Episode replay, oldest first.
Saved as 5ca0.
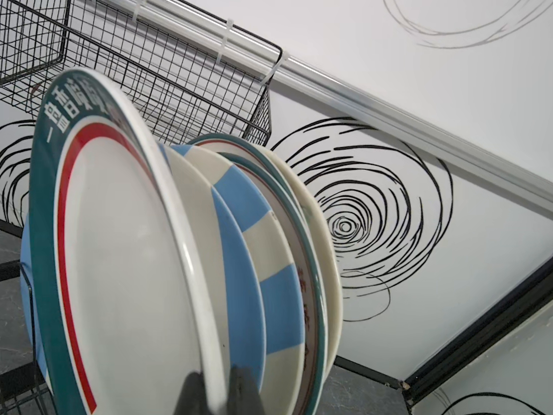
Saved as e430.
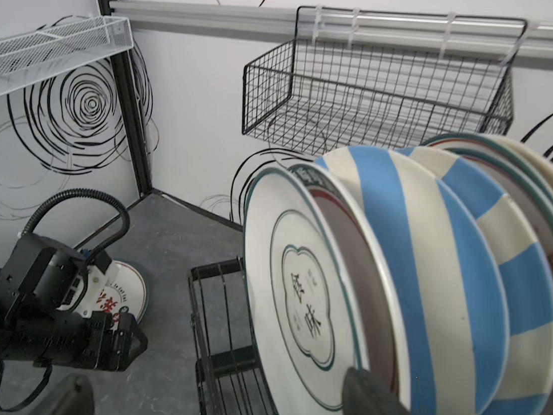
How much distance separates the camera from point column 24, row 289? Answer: about 31.1 centimeters
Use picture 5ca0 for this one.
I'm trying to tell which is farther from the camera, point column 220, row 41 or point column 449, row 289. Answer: point column 449, row 289
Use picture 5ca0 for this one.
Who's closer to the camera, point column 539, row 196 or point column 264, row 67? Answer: point column 264, row 67
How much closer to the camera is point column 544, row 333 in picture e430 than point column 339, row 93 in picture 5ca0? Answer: 24.0 centimeters
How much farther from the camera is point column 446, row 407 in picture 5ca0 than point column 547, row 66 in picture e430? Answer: 26.0 centimeters
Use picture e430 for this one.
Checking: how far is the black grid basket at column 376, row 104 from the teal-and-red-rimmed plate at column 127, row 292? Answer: about 51.3 centimeters
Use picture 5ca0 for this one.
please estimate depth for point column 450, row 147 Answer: about 48.7 centimeters
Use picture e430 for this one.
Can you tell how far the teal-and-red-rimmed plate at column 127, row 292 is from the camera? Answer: about 59.2 centimeters
